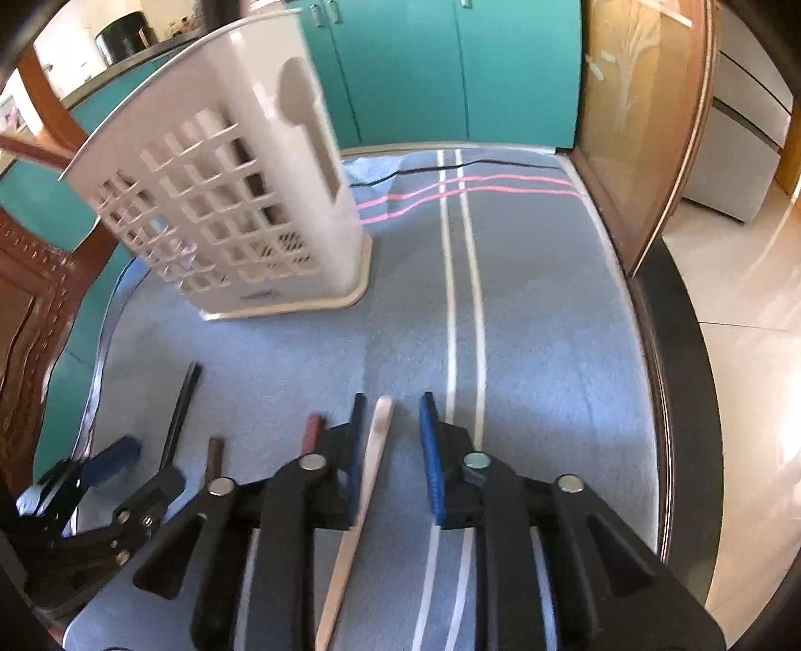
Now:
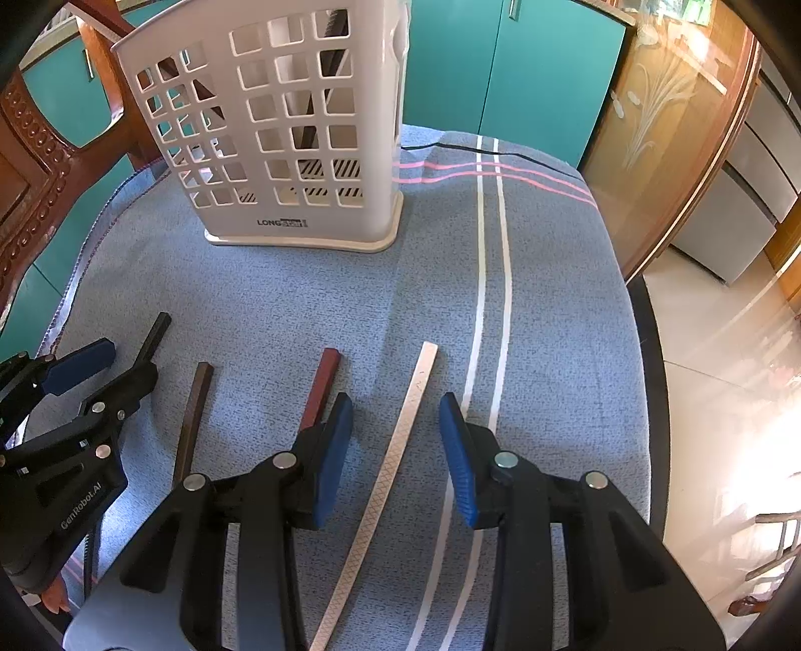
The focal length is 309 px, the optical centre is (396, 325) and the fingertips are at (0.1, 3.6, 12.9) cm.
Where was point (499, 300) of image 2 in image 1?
[470, 337]
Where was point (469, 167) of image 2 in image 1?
[433, 190]
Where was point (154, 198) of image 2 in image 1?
[151, 284]
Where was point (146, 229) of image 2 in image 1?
[148, 317]
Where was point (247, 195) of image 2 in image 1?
[221, 278]
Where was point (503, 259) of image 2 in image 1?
[472, 290]
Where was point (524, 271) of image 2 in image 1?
[495, 301]
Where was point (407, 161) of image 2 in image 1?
[370, 199]
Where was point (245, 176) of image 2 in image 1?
[212, 263]
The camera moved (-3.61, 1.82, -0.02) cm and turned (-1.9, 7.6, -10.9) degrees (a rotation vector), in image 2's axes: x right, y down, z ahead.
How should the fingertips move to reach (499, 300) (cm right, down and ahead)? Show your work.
Match in image 1: (470, 337)
Lens distortion: small
With the camera's turn undone = (470, 337) rotated by (1.9, -7.6, 10.9) degrees = (425, 336)
Shift in x = 425 - 499 = -74 px
Pixels from centre = 425 - 396 = 29 px
Depth = (focal length * move right - pixels from centre * move ahead) / shift = (309 * (-3.61) - 29 * (-0.02)) / (-74) = (-1115.49 - (-0.58)) / (-74) = -1114.91 / (-74) = 15.1 cm
Right of the camera: about 5.3 cm
Down from the camera: about -1.3 cm
From the fingertips = (right, down, depth) - fingertips = (5.3, -1.3, 15.1) - (0.1, 3.6, 12.9) = (5.2, -4.9, 2.2) cm
Between the fingers? no
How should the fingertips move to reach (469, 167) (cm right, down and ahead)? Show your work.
Match in image 1: (433, 190)
Lens distortion: too large to triangulate
Depth: about 19.8 cm
Right of the camera: about 5.3 cm
Down from the camera: about -11.4 cm
From the fingertips = (right, down, depth) - fingertips = (5.3, -11.4, 19.8) - (0.1, 3.6, 12.9) = (5.2, -15.0, 6.9) cm
Between the fingers? no
